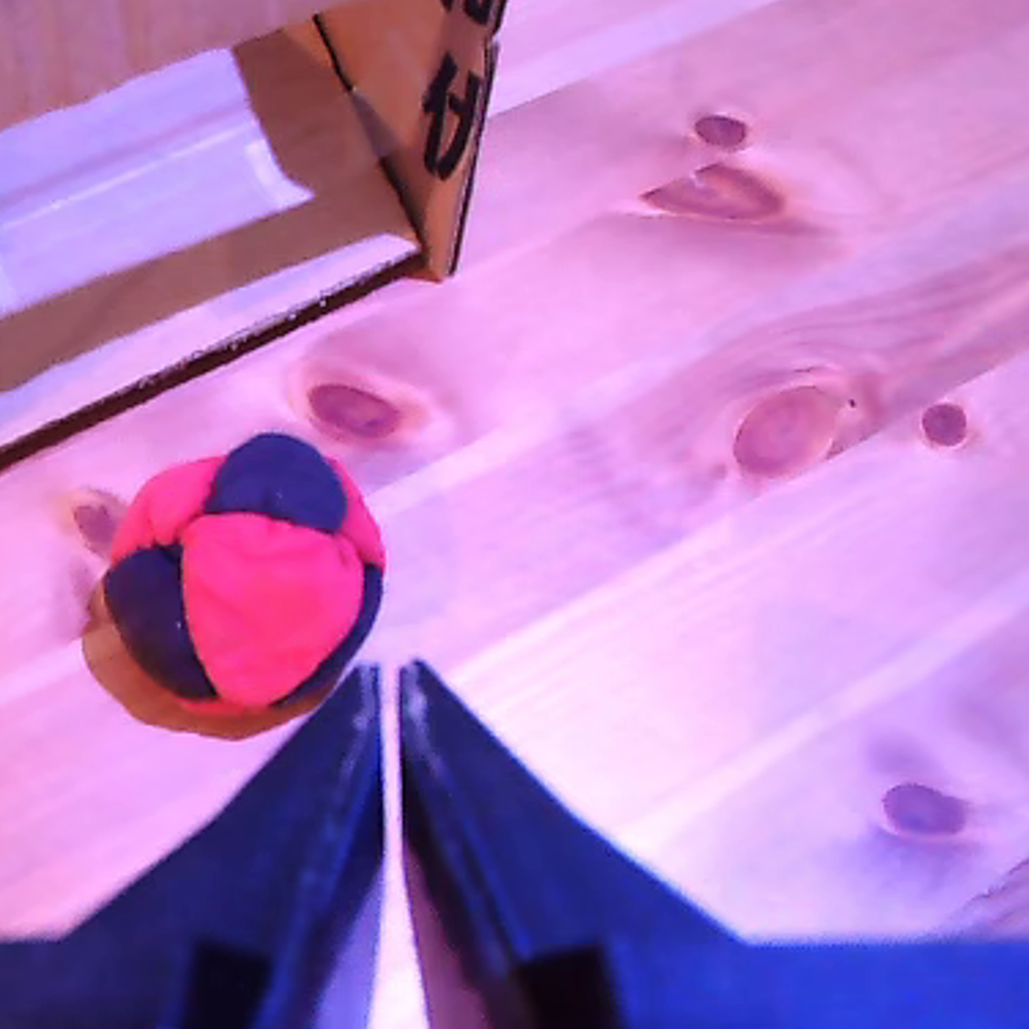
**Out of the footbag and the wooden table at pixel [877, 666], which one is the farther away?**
wooden table

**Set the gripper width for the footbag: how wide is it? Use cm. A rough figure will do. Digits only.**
6

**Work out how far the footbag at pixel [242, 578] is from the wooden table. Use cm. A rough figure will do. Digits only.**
15

